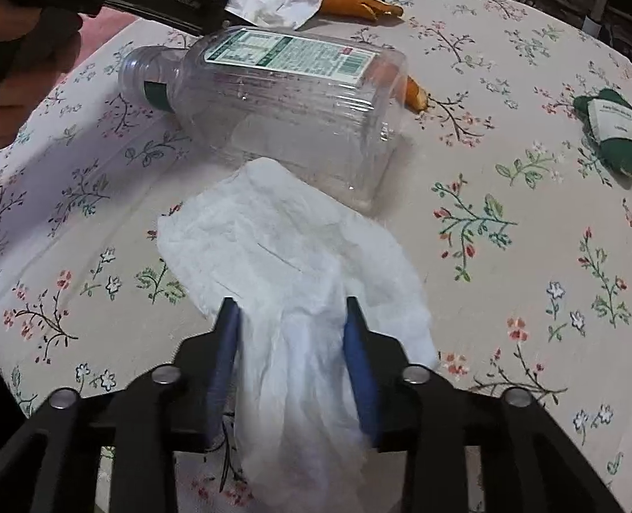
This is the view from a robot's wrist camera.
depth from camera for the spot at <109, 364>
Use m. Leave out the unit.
0.129

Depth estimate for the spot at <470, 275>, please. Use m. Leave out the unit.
0.141

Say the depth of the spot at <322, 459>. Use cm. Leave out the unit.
10.9

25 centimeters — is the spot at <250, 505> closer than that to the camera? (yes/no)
yes

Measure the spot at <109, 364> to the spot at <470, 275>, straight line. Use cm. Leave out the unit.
16.0

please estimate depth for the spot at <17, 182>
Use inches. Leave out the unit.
7.1

